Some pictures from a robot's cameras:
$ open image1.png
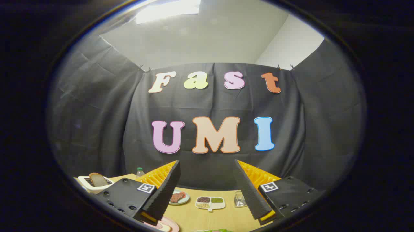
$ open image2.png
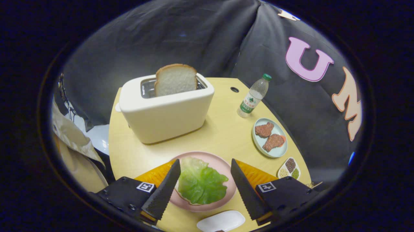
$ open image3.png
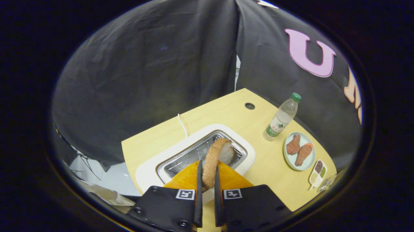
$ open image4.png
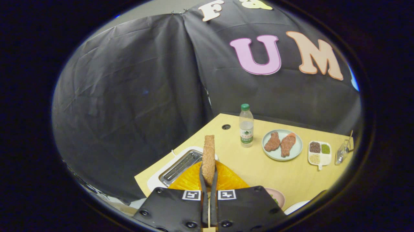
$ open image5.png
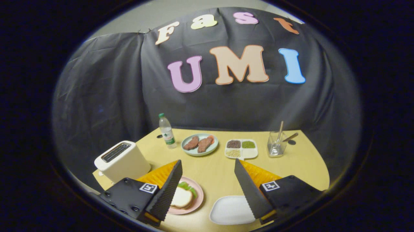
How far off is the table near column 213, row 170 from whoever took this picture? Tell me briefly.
Looks like 39.3 centimetres.
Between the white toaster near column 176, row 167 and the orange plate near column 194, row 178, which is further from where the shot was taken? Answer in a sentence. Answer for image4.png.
The white toaster is the farther one.
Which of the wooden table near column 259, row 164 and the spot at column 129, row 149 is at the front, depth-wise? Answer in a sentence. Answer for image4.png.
The closer one is the wooden table near column 259, row 164.
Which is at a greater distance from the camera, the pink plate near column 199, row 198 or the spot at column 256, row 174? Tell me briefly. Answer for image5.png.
The pink plate near column 199, row 198, by depth.
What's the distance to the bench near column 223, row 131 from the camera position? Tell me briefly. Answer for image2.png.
37.6 centimetres or so.
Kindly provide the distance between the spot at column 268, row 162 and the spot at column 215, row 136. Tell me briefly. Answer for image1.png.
Around 48.2 centimetres.
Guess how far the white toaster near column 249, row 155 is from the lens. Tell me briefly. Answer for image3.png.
Estimated at 16.7 centimetres.
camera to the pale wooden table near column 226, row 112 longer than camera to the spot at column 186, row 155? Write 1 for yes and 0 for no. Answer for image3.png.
1
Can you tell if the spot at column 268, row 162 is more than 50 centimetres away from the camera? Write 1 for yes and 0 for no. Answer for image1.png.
1
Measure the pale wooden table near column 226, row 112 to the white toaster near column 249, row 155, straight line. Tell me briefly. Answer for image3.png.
32.8 centimetres
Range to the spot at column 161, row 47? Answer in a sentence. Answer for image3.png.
I'd estimate 34.8 centimetres.
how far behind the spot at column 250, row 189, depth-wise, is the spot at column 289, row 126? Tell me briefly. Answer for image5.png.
Something like 51.3 centimetres.
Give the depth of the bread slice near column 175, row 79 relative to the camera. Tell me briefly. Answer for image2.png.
21.1 centimetres.
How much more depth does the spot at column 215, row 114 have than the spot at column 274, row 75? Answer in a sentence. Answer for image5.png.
It's 24.3 centimetres farther away.
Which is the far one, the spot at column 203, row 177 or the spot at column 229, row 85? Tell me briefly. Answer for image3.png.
Probably the spot at column 229, row 85.
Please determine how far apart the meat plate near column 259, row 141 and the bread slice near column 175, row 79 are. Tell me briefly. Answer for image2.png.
About 37.8 centimetres.
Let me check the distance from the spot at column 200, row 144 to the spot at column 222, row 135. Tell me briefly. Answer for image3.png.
5.0 centimetres or so.
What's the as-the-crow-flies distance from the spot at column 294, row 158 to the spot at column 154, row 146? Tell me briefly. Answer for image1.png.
About 118.6 centimetres.
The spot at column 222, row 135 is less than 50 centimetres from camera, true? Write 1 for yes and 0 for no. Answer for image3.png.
1
